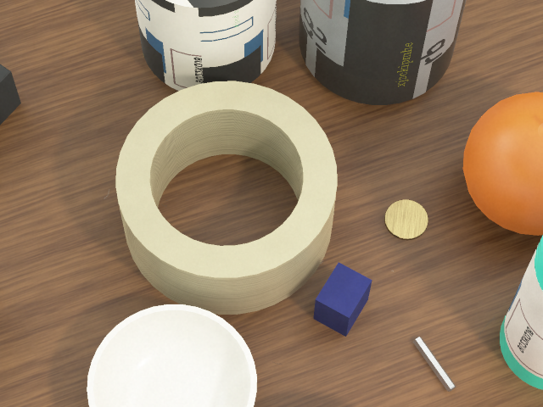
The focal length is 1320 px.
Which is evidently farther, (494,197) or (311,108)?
(311,108)

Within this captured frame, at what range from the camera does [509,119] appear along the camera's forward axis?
2.133ft

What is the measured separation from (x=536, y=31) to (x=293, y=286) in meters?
0.213

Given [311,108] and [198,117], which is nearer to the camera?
[198,117]

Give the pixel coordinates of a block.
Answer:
(342,299)

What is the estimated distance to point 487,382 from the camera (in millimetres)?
656

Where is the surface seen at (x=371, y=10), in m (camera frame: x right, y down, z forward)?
(0.048, -0.094, 0.640)

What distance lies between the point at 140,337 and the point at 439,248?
0.163 meters

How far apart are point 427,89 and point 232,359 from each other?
0.190 meters

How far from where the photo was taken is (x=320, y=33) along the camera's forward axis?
26.97 inches

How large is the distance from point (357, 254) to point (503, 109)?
10.6 cm

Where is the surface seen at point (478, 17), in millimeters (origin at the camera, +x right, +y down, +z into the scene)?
(118, -106, 752)

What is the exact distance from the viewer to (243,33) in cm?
67.6

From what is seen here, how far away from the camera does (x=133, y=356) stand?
650 mm

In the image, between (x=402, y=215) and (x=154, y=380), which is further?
(x=402, y=215)

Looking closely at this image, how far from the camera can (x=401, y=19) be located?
2.117ft

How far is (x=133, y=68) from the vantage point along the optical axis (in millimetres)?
735

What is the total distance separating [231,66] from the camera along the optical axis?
698 mm
